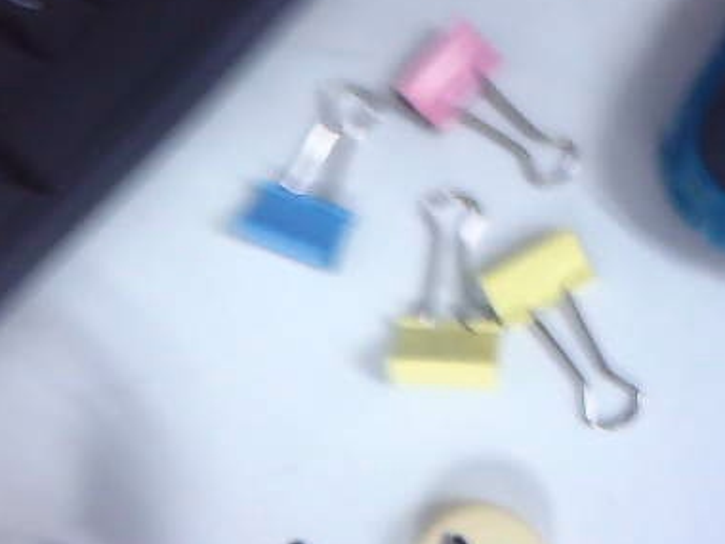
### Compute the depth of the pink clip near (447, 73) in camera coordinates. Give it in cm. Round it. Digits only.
22

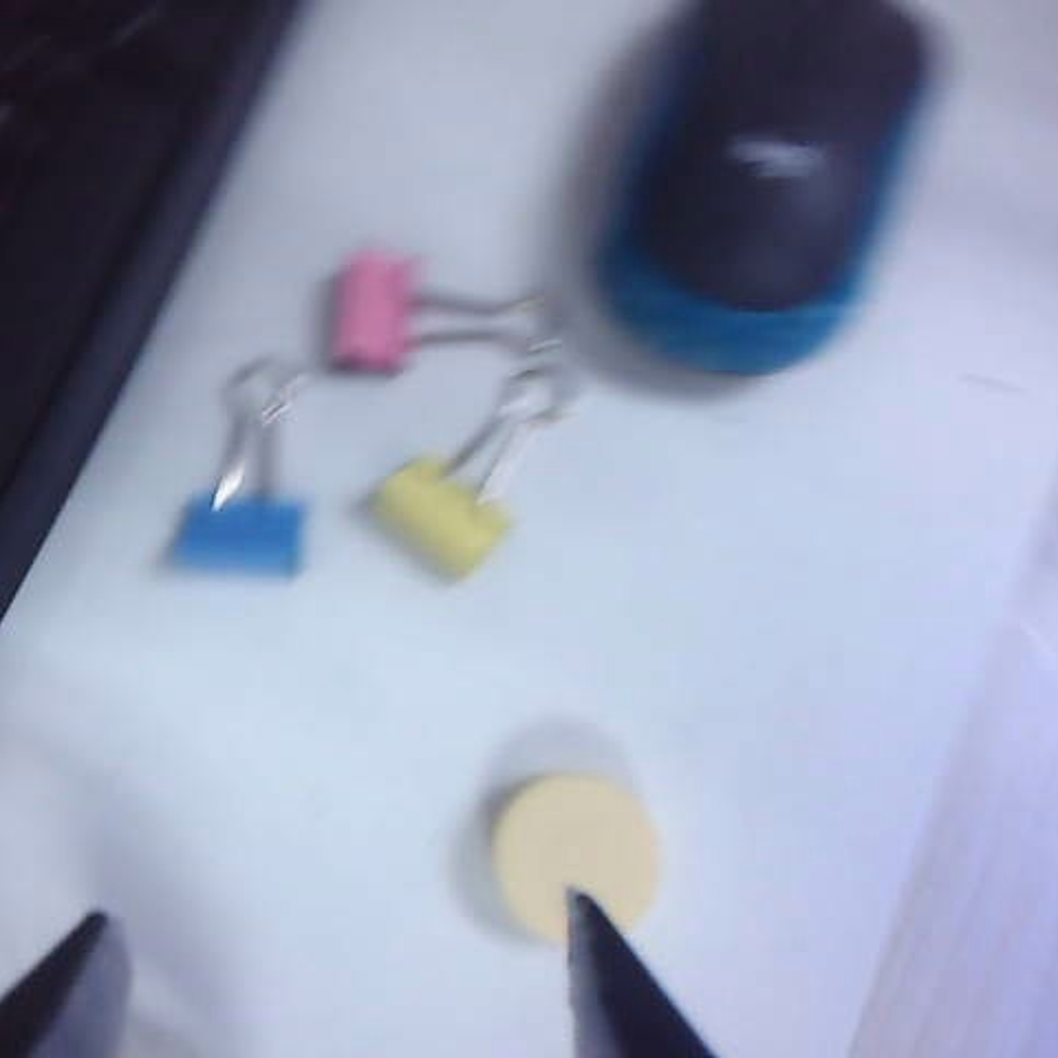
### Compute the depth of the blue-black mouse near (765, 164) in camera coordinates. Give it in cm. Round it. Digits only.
19

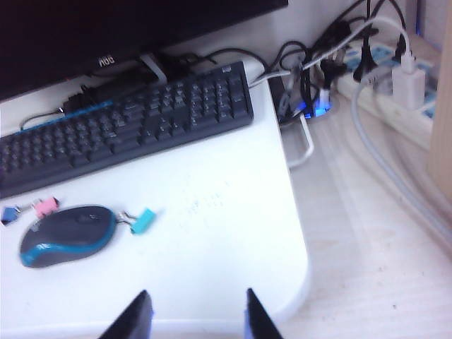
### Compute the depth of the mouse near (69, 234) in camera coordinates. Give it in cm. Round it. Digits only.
31

